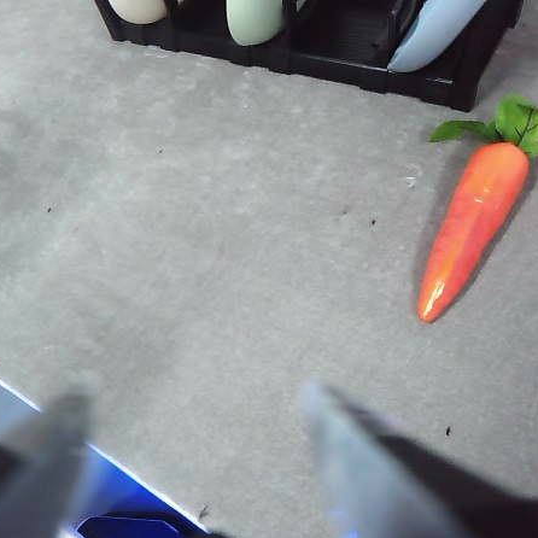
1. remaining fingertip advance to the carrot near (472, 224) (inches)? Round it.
Roughly 10 in
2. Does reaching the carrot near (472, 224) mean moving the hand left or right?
Right
